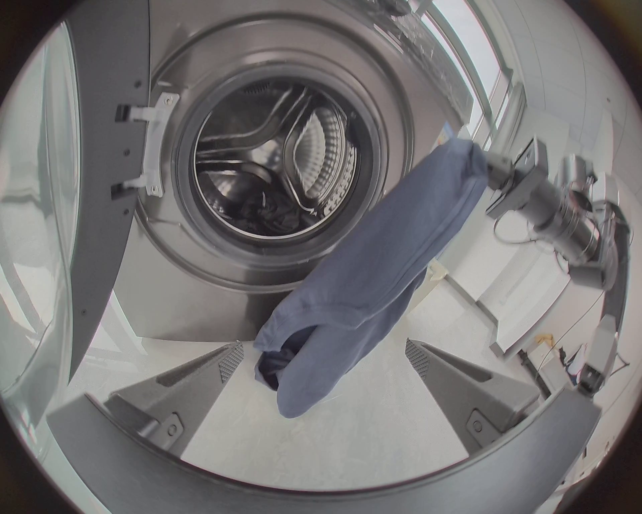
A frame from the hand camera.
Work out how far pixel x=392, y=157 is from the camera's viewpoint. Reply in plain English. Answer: The camera sees pixel x=392, y=157 at a depth of 27.2cm.
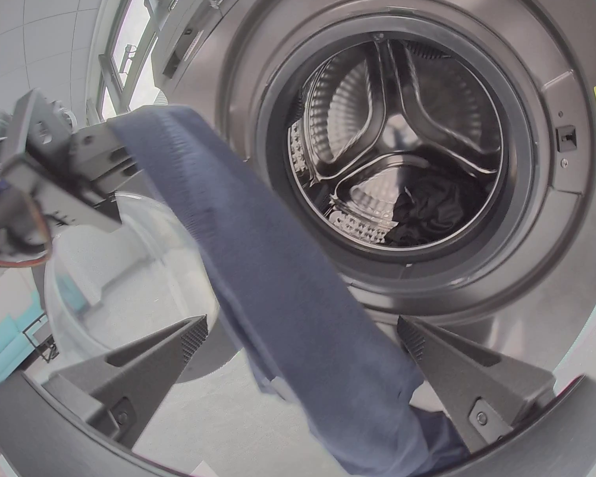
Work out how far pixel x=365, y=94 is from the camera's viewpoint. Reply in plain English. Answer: The camera sees pixel x=365, y=94 at a depth of 37.4cm.
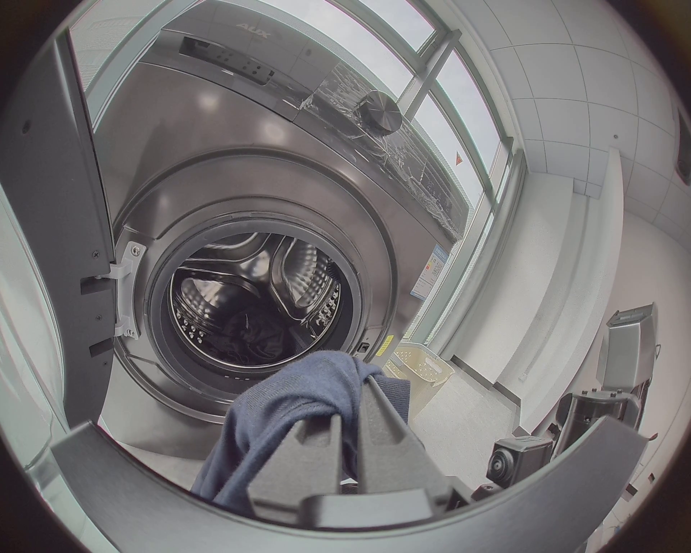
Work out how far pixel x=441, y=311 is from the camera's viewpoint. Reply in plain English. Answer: The camera sees pixel x=441, y=311 at a depth of 184.3cm.
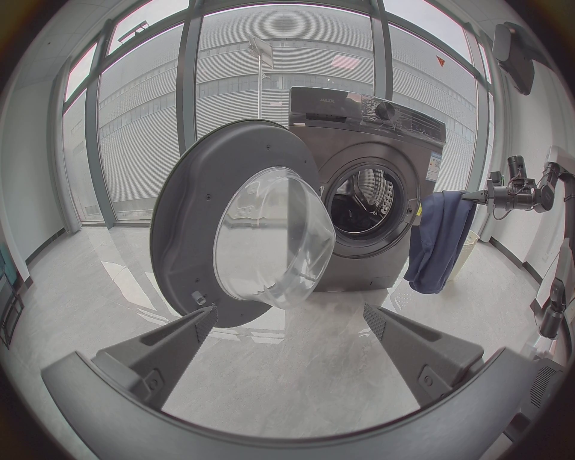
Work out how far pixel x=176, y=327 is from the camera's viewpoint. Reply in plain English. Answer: The camera sees pixel x=176, y=327 at a depth of 6.1cm.
